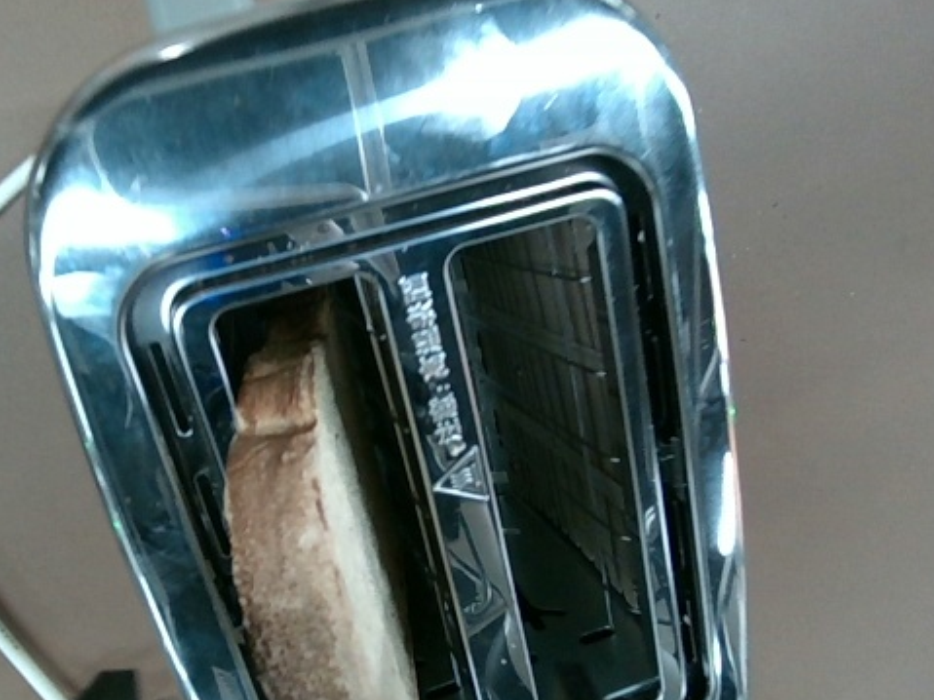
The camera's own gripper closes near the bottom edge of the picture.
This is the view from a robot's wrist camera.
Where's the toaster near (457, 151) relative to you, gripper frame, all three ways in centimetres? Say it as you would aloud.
right: two centimetres, up: eleven centimetres, back: zero centimetres
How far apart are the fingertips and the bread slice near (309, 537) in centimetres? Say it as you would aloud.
five centimetres
